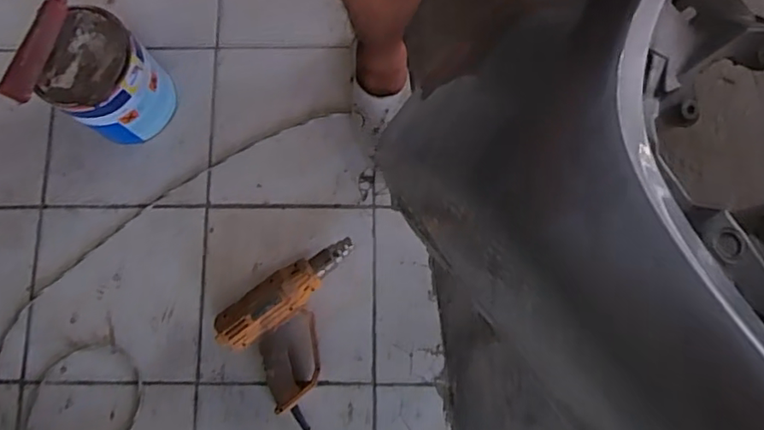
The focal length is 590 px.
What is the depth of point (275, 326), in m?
0.952
